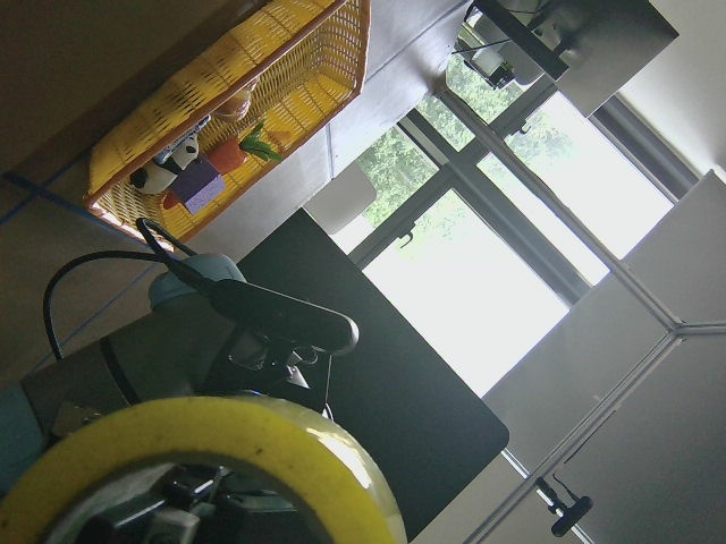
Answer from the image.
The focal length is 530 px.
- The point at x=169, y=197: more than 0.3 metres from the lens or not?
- Yes
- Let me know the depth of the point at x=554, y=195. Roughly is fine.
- Approximately 139 centimetres
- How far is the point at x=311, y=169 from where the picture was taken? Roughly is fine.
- Approximately 121 centimetres
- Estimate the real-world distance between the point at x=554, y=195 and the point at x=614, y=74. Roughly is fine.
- Approximately 34 centimetres
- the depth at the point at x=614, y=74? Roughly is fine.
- Approximately 113 centimetres
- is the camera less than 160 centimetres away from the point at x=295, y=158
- Yes
